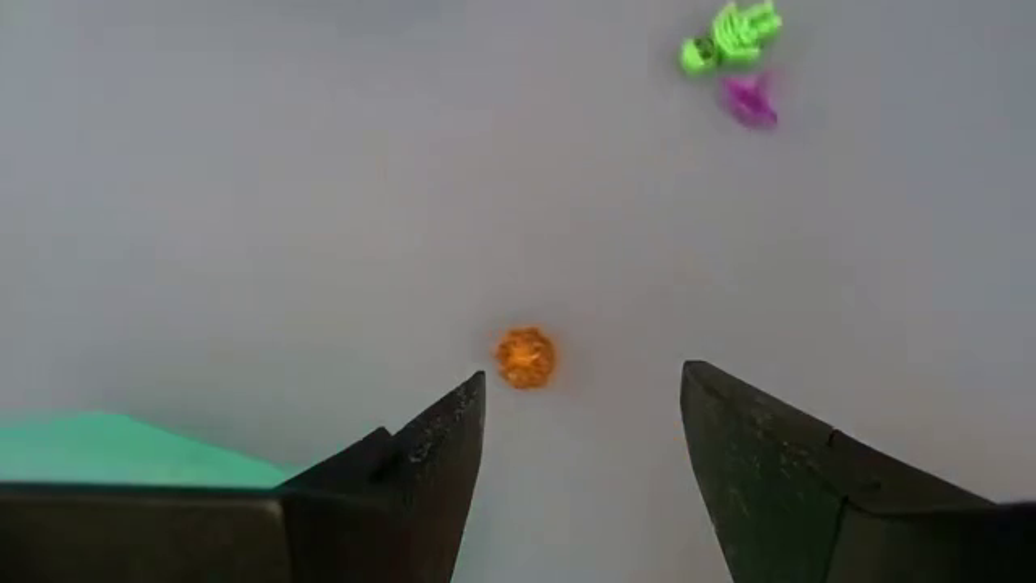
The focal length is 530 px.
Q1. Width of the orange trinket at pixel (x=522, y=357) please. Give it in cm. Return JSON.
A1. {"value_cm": 2.2}

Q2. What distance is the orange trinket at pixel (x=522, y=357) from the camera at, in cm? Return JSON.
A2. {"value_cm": 19.3}

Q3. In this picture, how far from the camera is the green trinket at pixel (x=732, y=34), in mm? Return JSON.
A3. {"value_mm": 182}

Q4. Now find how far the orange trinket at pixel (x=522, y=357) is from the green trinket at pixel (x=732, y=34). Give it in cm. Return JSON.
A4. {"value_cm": 13.6}

